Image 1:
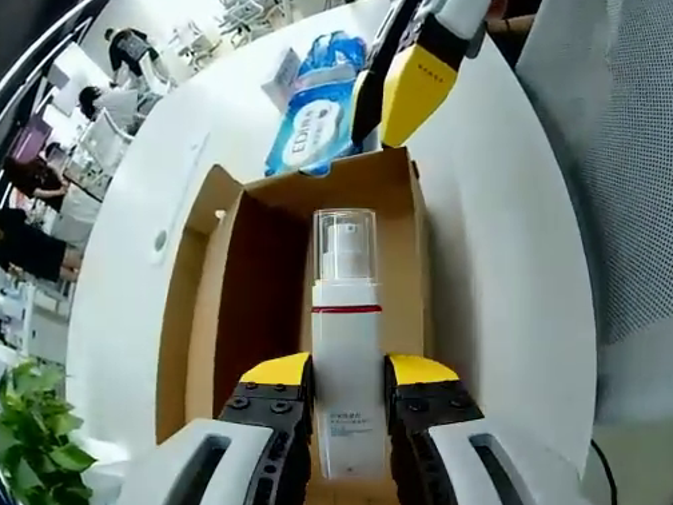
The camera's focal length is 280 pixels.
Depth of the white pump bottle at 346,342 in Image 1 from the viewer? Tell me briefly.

The depth is 103 millimeters.

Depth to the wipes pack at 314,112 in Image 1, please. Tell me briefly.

It's roughly 331 millimeters from the lens.

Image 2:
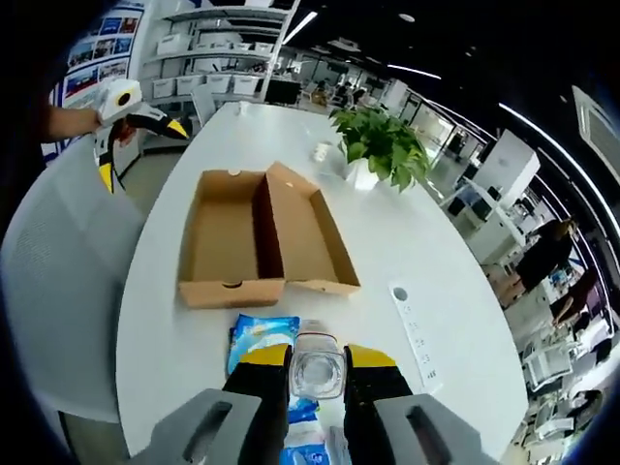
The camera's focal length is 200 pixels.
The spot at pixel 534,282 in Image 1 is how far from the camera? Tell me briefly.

Approximately 200 millimeters.

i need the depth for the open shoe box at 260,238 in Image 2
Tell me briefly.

I'd say 429 millimeters.

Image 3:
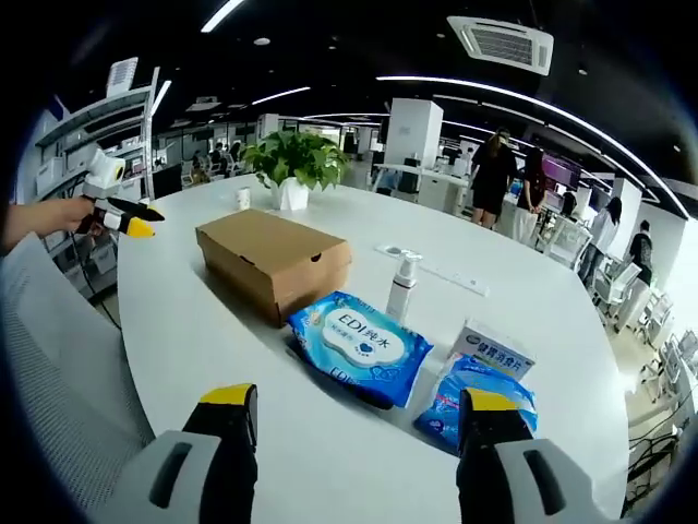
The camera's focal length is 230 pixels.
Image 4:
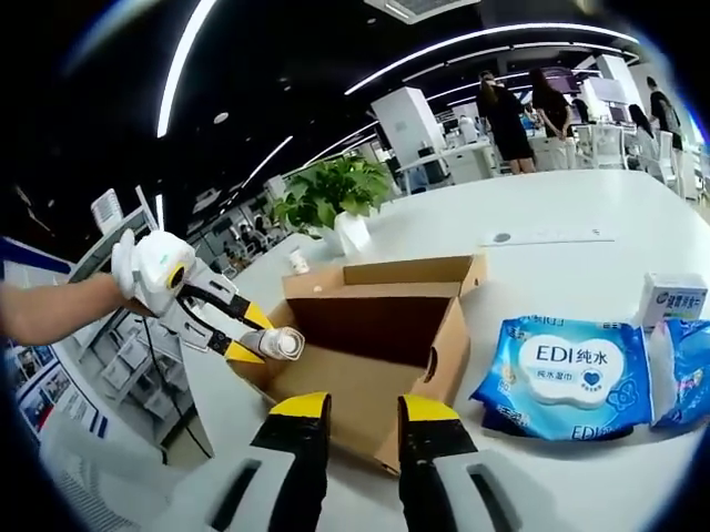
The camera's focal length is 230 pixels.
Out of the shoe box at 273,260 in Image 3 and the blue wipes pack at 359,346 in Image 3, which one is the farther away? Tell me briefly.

My answer is the shoe box.

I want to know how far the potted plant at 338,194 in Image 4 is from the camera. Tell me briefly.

The depth is 623 millimeters.

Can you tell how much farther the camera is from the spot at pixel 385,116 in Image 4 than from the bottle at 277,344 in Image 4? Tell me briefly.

Around 4359 millimeters deeper.

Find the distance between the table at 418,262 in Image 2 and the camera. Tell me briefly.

567 millimeters.

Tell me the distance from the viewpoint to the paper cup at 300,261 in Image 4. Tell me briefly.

About 765 millimeters.

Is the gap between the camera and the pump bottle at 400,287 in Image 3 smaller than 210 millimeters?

No.

